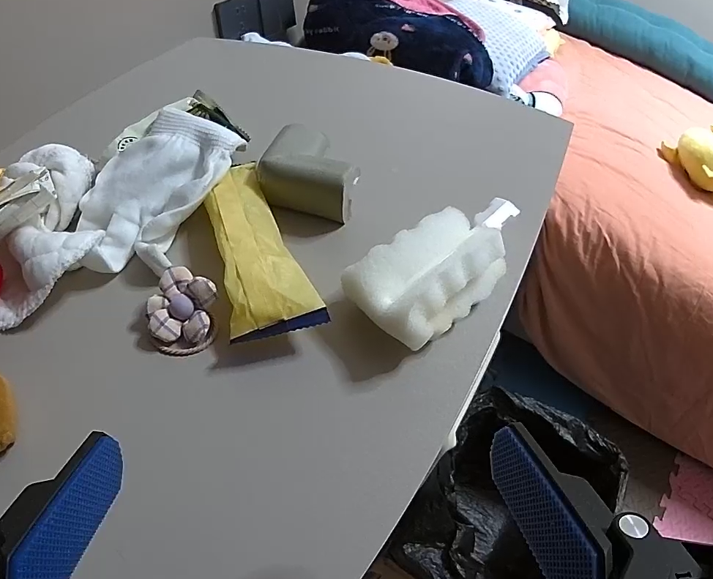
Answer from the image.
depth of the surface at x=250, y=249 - 8.8 in
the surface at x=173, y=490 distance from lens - 6.5 in
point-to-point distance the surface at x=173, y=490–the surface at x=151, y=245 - 5.4 in
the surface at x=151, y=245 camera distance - 9.4 in
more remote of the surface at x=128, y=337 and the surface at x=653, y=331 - the surface at x=653, y=331
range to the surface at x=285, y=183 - 10.2 in
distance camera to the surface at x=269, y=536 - 6.2 in
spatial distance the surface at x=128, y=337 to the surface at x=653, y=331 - 35.0 in
